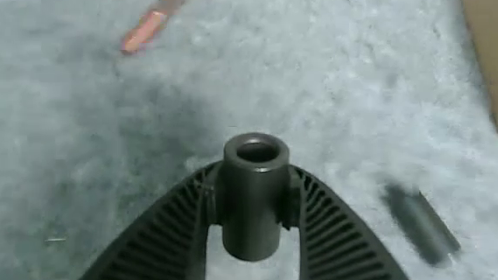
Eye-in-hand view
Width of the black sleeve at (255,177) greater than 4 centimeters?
no
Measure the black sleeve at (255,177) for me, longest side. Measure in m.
The actual length of the black sleeve at (255,177) is close to 0.039 meters.
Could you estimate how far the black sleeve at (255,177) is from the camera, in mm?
Along the camera's viewing axis, the black sleeve at (255,177) is 106 millimeters out.
